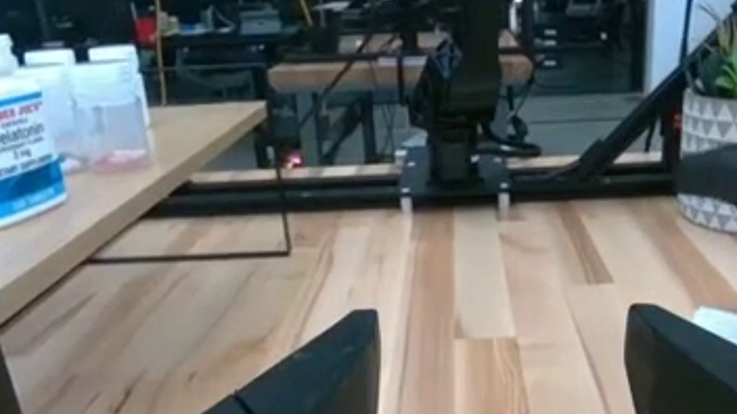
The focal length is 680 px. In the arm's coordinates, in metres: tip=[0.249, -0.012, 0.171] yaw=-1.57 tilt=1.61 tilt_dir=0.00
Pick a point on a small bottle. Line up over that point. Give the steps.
Small bottle: at (112, 128)
Going straight down, the gripper lands: below the picture
Error right in the picture ≈ -0.204 m
Error up in the picture ≈ 0.296 m
Picture right, in the arm's axes = (cos(yaw), sin(yaw)) = (cos(-1.57), sin(-1.57)) = (0.001, -1.000)
Picture up, in the arm's axes = (-sin(yaw), cos(yaw)) = (1.000, 0.001)
Move = error right · picture right + error up · picture up = -0.204 · (0.001, -1.000) + 0.296 · (1.000, 0.001) = (0.296, 0.204) m
Target = tip + move = (0.249, -0.012) + (0.296, 0.204) = (0.545, 0.192) m
Distance to move = √(0.296² + 0.204²) = 0.359 m
Lined up before the move (within 0.02 m)? 0.359 ≥ 0.02, so no
